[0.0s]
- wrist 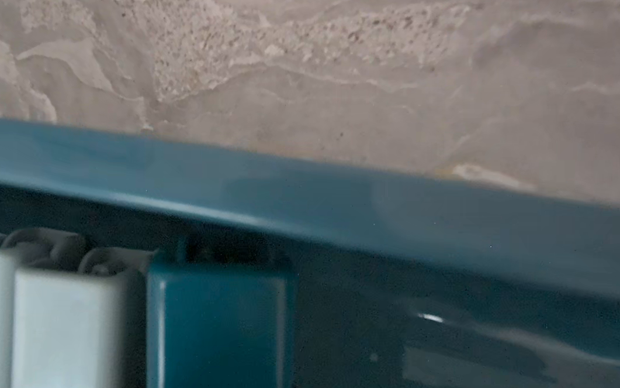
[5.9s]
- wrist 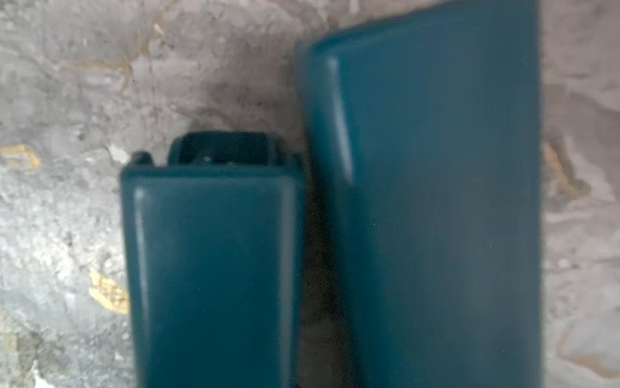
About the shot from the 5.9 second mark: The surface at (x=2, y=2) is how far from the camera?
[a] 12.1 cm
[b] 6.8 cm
[b] 6.8 cm
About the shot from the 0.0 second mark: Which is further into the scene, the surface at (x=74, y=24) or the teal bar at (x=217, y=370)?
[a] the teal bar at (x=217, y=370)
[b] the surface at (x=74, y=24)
[b] the surface at (x=74, y=24)
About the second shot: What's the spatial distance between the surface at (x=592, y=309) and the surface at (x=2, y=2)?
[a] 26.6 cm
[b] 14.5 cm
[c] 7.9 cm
[b] 14.5 cm
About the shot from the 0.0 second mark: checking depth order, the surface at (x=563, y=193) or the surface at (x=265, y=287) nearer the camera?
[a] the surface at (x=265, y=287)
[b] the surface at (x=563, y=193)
[a] the surface at (x=265, y=287)
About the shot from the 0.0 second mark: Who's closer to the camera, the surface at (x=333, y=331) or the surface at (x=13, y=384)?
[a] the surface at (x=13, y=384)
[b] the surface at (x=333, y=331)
[a] the surface at (x=13, y=384)
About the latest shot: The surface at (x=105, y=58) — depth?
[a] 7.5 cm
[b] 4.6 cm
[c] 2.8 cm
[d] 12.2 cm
[a] 7.5 cm
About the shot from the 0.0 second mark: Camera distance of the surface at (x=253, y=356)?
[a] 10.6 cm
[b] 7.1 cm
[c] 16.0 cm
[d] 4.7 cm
[b] 7.1 cm
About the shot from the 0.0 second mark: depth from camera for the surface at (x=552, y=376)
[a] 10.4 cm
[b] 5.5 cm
[a] 10.4 cm
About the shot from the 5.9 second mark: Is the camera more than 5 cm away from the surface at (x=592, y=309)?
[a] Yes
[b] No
[a] Yes
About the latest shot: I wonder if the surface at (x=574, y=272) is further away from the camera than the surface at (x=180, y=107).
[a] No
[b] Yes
[b] Yes
